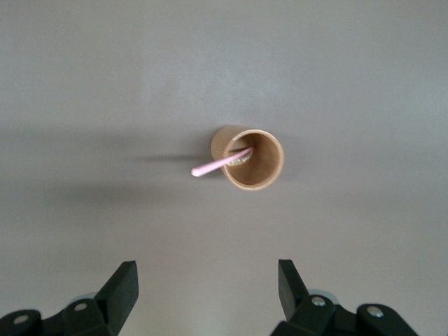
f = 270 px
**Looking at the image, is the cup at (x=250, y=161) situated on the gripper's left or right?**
right

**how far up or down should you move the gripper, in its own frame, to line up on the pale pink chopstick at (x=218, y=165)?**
up 45 mm

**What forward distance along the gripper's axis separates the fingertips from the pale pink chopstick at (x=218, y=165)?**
165 mm

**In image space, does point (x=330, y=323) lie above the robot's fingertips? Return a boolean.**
false

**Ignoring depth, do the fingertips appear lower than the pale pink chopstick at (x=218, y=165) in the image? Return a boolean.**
true

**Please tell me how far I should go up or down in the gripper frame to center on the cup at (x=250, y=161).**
up 39 mm

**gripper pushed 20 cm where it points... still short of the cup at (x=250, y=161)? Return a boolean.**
true

